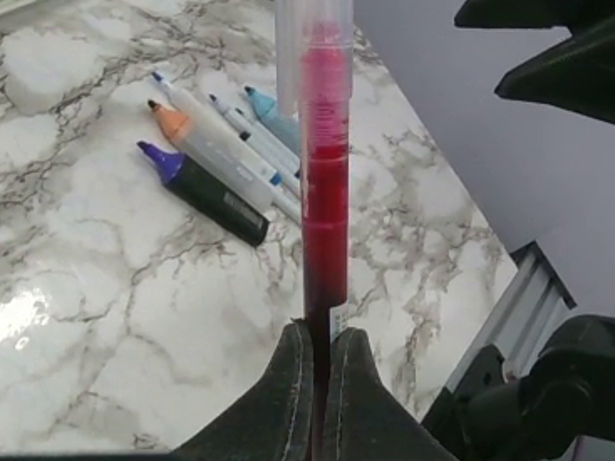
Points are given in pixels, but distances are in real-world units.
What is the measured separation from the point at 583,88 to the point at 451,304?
13.00 inches

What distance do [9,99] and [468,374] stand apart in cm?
38.9

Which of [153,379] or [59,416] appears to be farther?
[153,379]

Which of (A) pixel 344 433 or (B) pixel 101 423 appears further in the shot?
(B) pixel 101 423

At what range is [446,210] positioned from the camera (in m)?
0.655

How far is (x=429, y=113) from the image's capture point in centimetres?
75.5

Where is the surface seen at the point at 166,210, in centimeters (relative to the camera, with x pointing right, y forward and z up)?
(-8.5, 41.0, 1.2)

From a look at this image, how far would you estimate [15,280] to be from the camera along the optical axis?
0.325 m

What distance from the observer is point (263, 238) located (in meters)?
0.443

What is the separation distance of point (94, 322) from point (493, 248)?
1.522ft

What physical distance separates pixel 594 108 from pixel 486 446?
28.0 centimetres

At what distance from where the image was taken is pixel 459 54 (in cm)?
71.3

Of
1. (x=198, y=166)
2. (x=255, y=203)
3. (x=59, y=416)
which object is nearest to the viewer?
(x=59, y=416)

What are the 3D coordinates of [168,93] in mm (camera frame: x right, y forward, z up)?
(-93, 454, 92)

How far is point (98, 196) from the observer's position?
0.380 metres

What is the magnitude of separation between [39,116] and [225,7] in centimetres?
22.6

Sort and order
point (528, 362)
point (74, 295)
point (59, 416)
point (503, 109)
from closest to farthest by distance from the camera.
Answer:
point (59, 416), point (74, 295), point (528, 362), point (503, 109)

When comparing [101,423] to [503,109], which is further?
[503,109]

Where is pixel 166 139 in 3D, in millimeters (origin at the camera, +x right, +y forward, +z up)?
(-90, 436, 58)

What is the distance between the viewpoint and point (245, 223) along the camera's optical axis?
1.421 feet

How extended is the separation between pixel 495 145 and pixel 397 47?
0.155 metres

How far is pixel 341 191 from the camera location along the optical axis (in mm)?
131

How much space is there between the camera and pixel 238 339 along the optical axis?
1.313 feet
